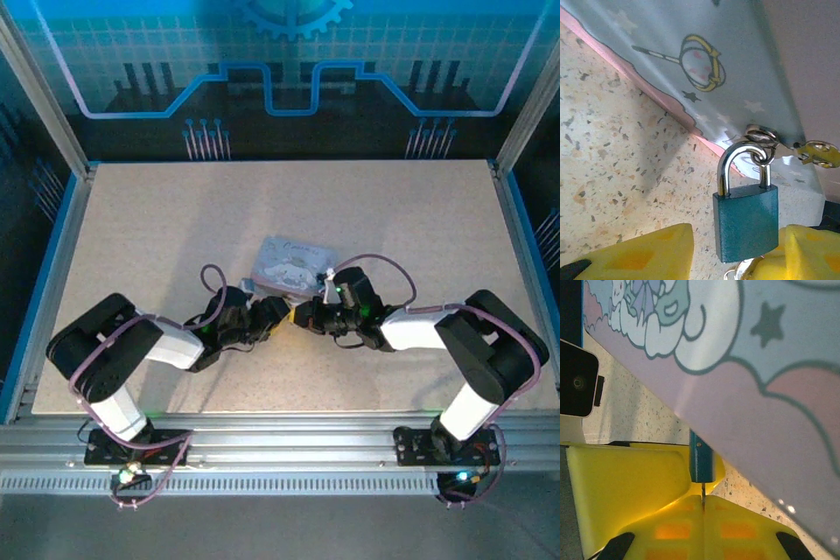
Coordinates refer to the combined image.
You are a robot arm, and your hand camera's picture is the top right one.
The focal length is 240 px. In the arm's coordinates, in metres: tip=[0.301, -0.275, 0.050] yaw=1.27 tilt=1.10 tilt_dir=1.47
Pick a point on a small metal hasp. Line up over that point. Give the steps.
Small metal hasp: pixel (760, 135)
Going straight down, the gripper lands at: (664, 210)
Gap right in the picture ≈ 0.012 m
Gap up in the picture ≈ 0.038 m
Picture right, in the arm's axes = (cos(yaw), sin(yaw)) = (cos(1.27), sin(1.27)) = (0.296, 0.955)
Picture up, in the arm's axes = (-sin(yaw), cos(yaw)) = (-0.955, 0.296)
Move = gap right × picture right + gap up × picture up = 0.012 × (0.296, 0.955) + 0.038 × (-0.955, 0.296) = (-0.033, 0.023) m
Goal = tip + move = (0.301, -0.275) + (-0.033, 0.023) = (0.268, -0.252) m
Distance to move = √((-0.033)² + 0.023²) = 0.040 m
Lined up already (within 0.02 m)? 0.040 ≥ 0.02, so no
